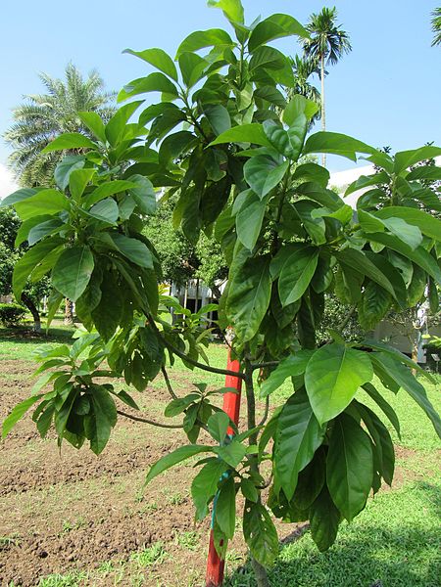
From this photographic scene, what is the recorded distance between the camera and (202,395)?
1.50 metres

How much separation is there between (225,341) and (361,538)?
202cm

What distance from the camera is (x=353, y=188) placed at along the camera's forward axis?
116cm

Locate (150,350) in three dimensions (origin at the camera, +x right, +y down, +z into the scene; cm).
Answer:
(-20, 16, 129)

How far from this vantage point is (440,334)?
48.1 ft

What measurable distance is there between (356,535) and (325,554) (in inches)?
14.1

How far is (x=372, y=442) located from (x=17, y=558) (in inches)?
88.5

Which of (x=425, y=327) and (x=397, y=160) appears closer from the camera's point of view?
(x=397, y=160)

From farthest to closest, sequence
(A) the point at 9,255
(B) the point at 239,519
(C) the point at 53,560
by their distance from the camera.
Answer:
(A) the point at 9,255 > (B) the point at 239,519 > (C) the point at 53,560

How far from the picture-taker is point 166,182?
114 centimetres

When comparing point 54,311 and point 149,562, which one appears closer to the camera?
point 54,311

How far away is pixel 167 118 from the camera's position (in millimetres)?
1031

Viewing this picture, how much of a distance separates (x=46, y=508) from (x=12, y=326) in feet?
36.5

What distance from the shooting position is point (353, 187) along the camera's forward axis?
1.16 metres

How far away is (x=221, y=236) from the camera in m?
1.10

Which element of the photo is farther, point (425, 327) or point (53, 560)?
point (425, 327)

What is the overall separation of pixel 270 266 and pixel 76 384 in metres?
0.81

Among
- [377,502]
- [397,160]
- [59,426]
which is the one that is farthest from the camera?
[377,502]

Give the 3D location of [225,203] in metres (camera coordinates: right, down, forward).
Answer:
(0.01, -0.24, 1.24)

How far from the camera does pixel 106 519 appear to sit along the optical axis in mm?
2717

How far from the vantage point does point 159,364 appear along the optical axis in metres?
1.39

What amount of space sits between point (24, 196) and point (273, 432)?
2.15 ft

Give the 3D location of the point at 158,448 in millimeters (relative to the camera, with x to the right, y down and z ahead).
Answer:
(-529, 1322, 3941)
